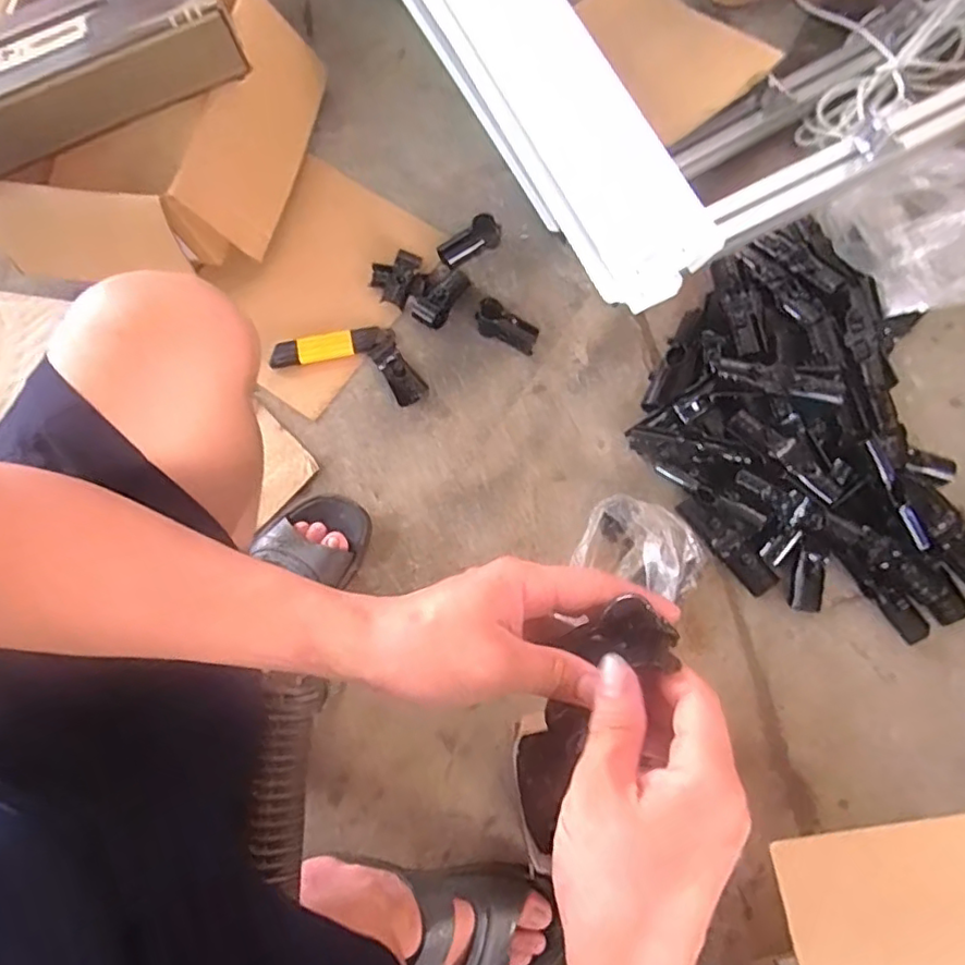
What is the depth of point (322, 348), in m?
0.777
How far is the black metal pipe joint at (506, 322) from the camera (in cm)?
77.6
